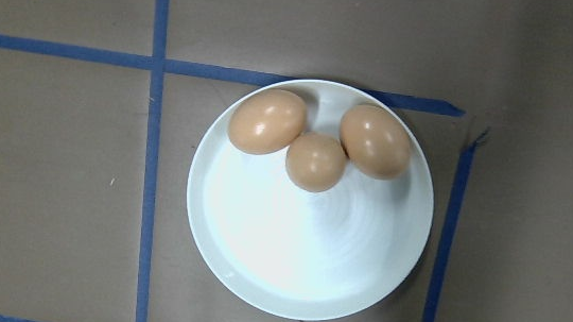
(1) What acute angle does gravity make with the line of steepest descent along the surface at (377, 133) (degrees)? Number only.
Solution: 73
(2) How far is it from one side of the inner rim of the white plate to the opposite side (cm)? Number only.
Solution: 17.4
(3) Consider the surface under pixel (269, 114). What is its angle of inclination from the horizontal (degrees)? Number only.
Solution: 19
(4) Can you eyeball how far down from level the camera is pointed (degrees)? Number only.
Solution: 76
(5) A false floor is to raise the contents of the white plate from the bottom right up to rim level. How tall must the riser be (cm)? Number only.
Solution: 1.2
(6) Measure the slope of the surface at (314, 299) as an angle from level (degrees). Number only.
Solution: 12
